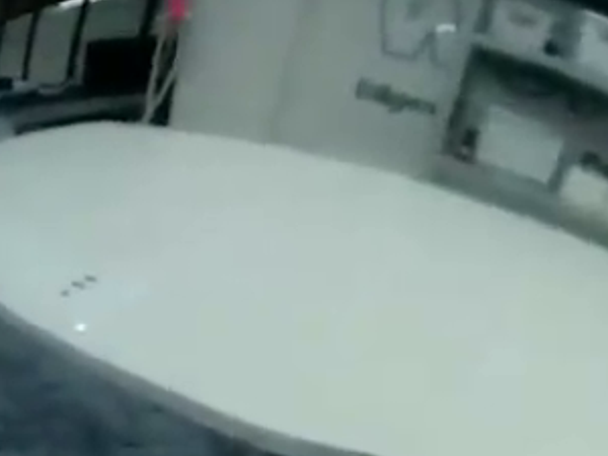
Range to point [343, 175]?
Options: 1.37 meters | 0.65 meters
0.65 meters
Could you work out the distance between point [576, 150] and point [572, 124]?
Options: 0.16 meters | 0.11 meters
0.16 meters
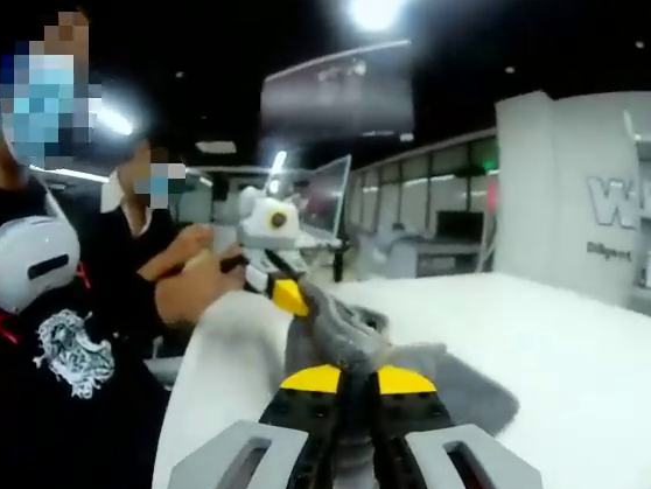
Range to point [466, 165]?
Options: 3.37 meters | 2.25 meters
3.37 meters
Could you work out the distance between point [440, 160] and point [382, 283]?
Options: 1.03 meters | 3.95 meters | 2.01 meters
3.95 meters
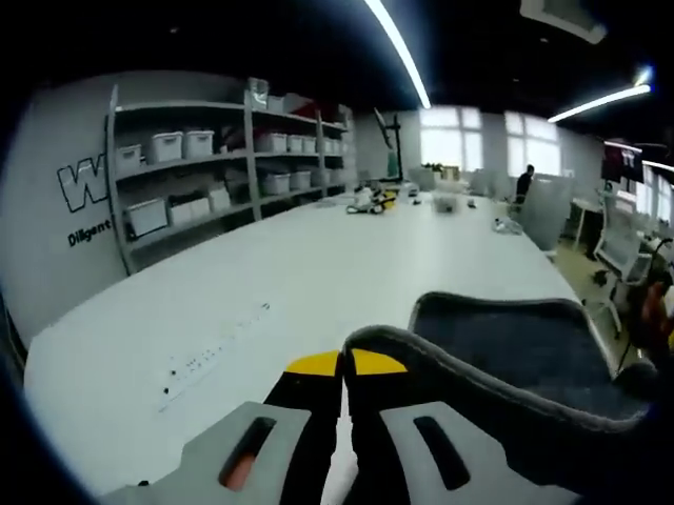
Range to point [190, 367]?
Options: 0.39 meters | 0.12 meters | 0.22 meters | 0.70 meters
0.22 meters
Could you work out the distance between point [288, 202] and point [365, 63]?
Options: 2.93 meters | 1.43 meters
2.93 meters
